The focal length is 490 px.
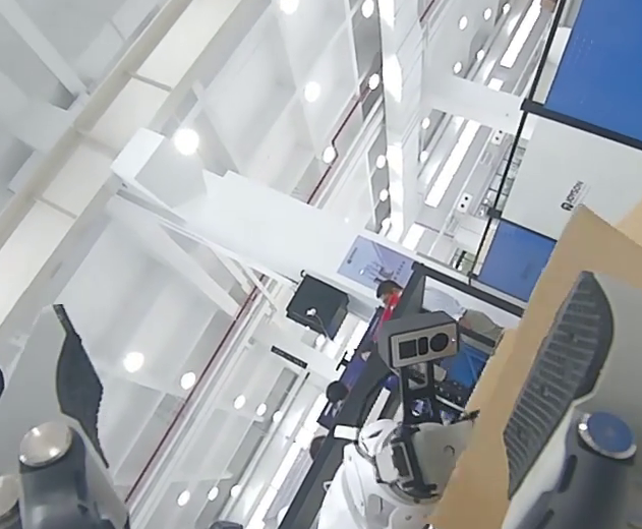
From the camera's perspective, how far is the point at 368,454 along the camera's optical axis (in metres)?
0.484

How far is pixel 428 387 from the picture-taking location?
1.413 ft

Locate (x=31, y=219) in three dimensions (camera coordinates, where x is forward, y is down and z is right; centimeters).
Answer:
(401.0, -33.8, -235.5)

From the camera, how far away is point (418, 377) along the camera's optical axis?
1.434ft

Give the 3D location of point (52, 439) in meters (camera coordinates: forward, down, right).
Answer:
(0.078, 0.028, -0.042)

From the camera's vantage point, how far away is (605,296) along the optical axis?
0.284ft

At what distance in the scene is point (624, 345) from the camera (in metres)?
0.079

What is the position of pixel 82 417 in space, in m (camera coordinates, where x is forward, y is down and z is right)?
(0.093, 0.029, -0.044)

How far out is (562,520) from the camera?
2.53 inches

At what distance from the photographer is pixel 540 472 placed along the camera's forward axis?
0.247 ft

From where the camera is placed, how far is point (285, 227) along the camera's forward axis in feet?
14.610

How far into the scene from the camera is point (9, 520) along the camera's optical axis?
0.247ft
